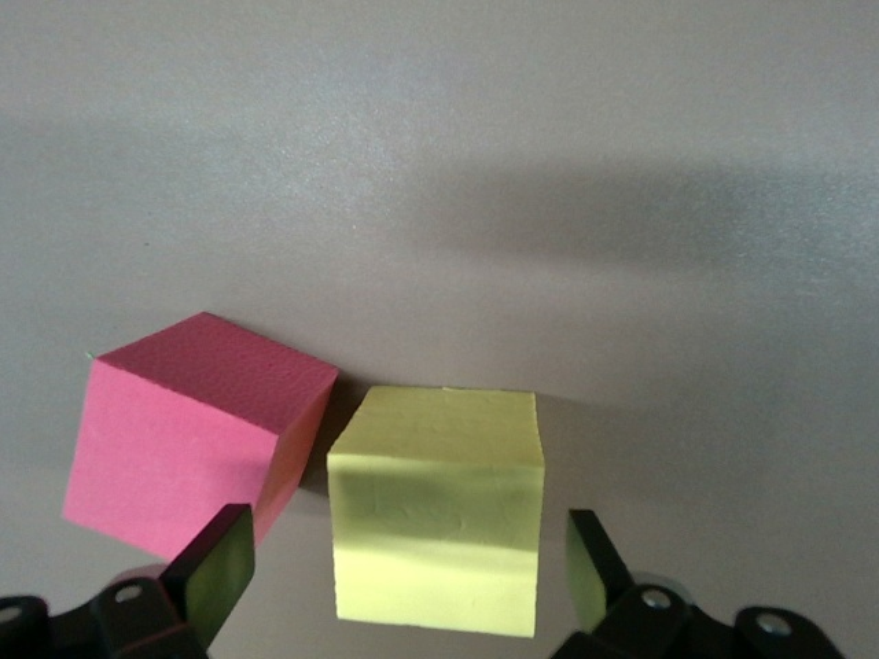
Query: If this photo were flipped top to bottom, would the yellow block @ x=437, y=510 appear to the right or left of the crimson cube @ x=192, y=427?
(A) left
(B) right
Result: (B)
Query: Someone faces the lens and wants the yellow block @ x=437, y=510. Starting from the crimson cube @ x=192, y=427, which way should they reach, their right or left?
(A) right
(B) left
Result: (B)
